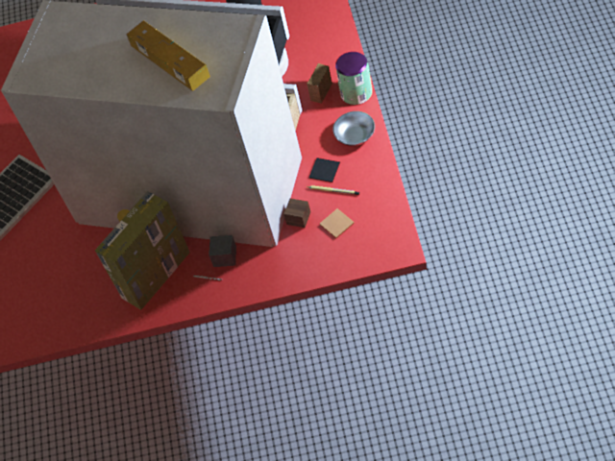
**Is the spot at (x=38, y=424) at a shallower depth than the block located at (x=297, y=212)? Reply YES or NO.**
NO

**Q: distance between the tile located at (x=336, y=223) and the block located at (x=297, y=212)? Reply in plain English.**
roughly 0.09m

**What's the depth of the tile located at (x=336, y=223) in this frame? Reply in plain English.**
2.50m.

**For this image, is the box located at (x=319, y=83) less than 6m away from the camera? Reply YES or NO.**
YES

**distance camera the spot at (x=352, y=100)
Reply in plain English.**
Roughly 2.66m.

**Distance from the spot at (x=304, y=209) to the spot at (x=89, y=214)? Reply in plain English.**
It comes to 0.48m.

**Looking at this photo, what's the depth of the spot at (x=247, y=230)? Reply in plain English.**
Roughly 2.46m from the viewpoint.

